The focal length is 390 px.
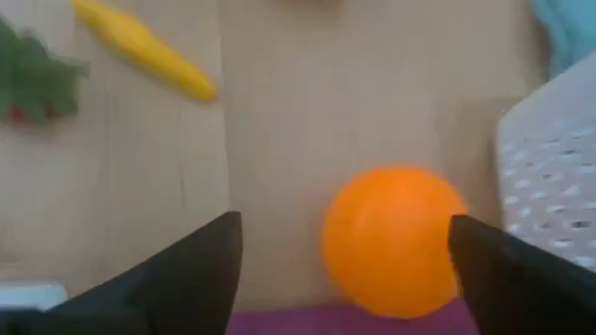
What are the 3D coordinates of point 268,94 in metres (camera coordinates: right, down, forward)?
(-0.013, -0.031, 0.168)

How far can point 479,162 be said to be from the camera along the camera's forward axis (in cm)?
17.2

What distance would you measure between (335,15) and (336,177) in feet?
0.24

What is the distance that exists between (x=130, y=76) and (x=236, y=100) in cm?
4.5

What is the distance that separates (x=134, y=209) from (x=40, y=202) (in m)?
0.04

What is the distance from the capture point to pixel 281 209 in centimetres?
16.0

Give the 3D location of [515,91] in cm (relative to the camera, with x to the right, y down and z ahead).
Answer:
(10.2, -3.6, 17.9)

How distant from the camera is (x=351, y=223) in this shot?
0.13m

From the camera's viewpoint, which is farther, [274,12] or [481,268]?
[274,12]

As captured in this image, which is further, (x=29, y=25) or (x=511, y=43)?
(x=511, y=43)

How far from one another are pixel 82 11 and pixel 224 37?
0.183ft

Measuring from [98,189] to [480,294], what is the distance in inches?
5.47

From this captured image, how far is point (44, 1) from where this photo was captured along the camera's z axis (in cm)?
16.5

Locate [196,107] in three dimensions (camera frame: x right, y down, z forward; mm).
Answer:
(-42, -25, 164)

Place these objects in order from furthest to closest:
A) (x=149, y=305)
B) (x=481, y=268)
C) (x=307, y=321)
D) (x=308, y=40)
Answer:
(x=308, y=40)
(x=307, y=321)
(x=481, y=268)
(x=149, y=305)

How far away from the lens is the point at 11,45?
13.4 centimetres

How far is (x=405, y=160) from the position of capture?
6.64 inches

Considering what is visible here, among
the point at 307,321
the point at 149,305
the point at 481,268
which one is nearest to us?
the point at 149,305

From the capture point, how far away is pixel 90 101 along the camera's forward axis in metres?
0.16

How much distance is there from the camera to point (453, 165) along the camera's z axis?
0.17 metres

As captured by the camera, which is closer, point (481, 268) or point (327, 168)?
point (481, 268)

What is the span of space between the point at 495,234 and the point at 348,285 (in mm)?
56

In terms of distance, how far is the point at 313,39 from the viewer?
174 mm
